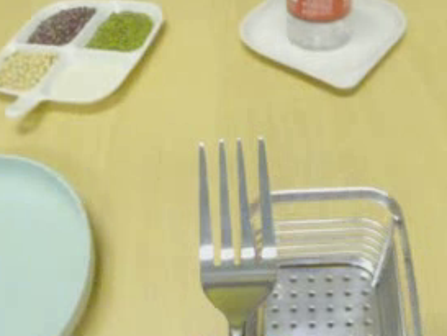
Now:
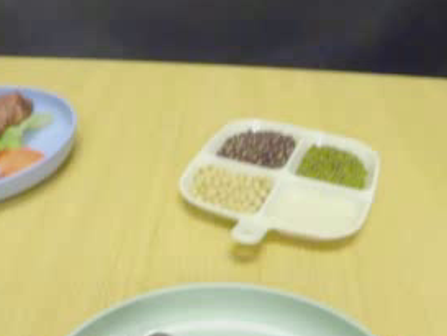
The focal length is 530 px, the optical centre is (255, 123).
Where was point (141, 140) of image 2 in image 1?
out of view
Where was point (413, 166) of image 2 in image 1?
[206, 18]
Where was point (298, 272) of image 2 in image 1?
[63, 135]
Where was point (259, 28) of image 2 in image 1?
out of view
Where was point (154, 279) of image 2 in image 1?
out of view
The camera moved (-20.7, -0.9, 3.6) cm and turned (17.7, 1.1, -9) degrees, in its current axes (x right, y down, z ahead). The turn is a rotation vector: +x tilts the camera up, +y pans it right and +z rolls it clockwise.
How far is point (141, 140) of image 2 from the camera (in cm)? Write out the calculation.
Same point in image 1: out of view, so can't triangulate
Depth ≈ 51.6 cm
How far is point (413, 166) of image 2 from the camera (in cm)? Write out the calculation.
Same point in image 1: (206, 18)
Lens distortion: too large to triangulate
Depth ≈ 50.4 cm
